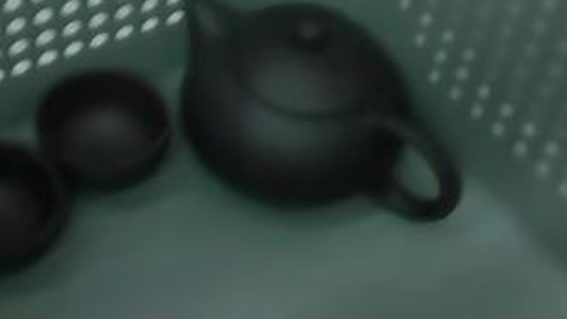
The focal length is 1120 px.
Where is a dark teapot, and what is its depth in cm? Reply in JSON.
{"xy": [292, 100], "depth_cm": 38.7}
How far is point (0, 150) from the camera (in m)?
0.393
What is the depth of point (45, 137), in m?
0.402
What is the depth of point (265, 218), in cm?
40.4
